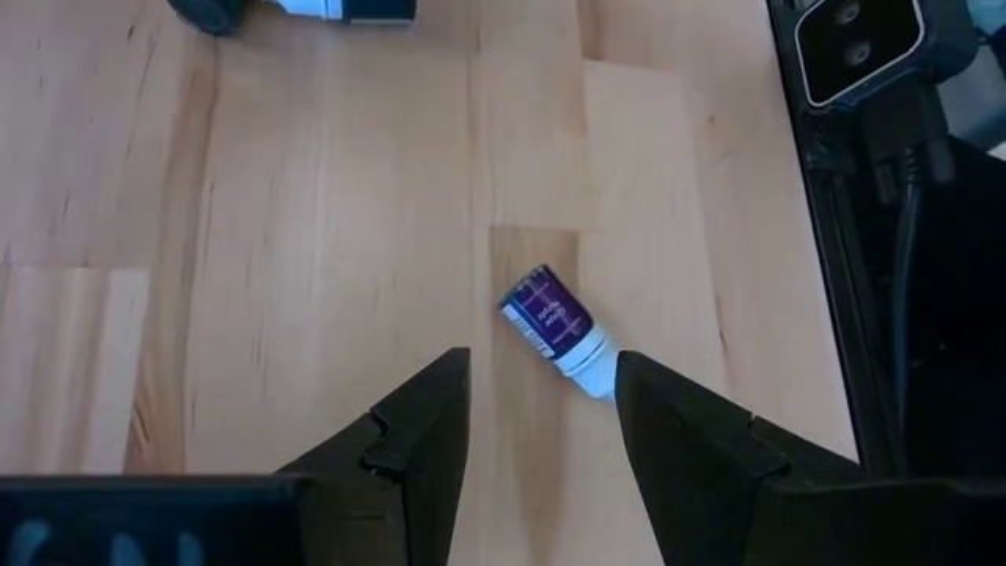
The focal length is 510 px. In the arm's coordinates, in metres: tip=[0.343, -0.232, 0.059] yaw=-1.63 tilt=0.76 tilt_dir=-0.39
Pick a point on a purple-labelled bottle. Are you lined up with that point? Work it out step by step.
Purple-labelled bottle: pixel (554, 323)
Going straight down, the gripper lands at: (496, 404)
Offset right in the image ≈ 0.011 m
Offset up in the image ≈ 0.021 m
Image right, in the arm's axes = (cos(yaw), sin(yaw)) = (cos(-1.63), sin(-1.63)) = (-0.059, -0.998)
Image up, in the arm's axes = (-sin(yaw), cos(yaw)) = (0.998, -0.059)
Move = offset right * image right + offset up * image up = 0.011 * (-0.059, -0.998) + 0.021 * (0.998, -0.059) = (0.020, -0.012) m
New position = tip + move = (0.343, -0.232) + (0.020, -0.012) = (0.363, -0.244) m
Length of the move = sqrt(0.020^2 + (-0.012)^2) = 0.023 m
Lined up (within 0.02 m)? 0.023 >= 0.02, so no
